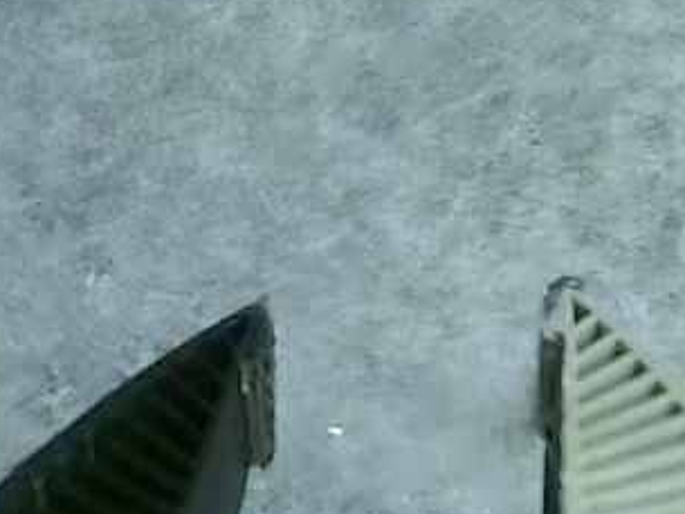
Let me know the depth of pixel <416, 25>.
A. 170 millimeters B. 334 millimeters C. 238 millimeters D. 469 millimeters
A
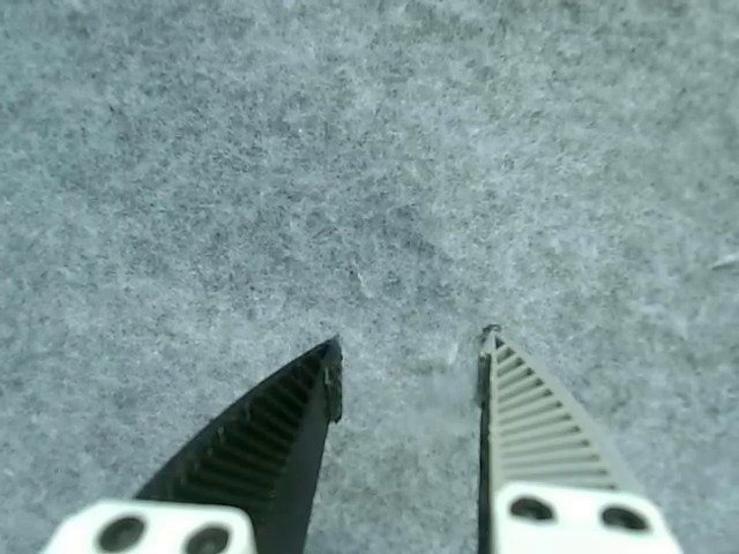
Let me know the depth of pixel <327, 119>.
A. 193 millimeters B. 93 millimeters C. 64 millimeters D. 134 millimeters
D
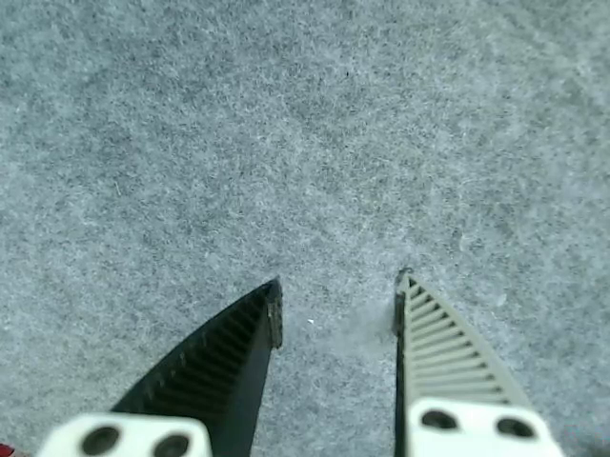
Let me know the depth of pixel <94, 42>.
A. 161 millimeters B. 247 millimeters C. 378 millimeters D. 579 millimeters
A
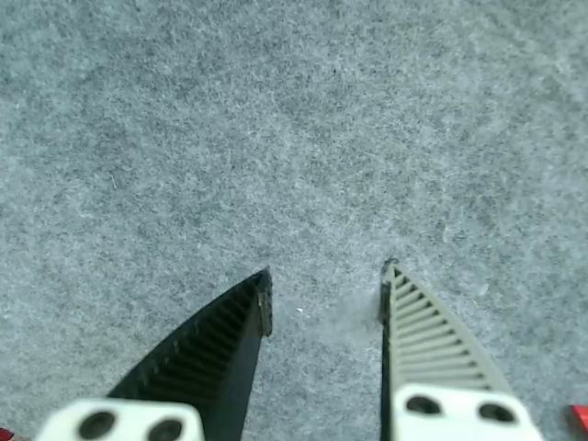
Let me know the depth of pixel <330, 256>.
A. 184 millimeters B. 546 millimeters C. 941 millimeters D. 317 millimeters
A
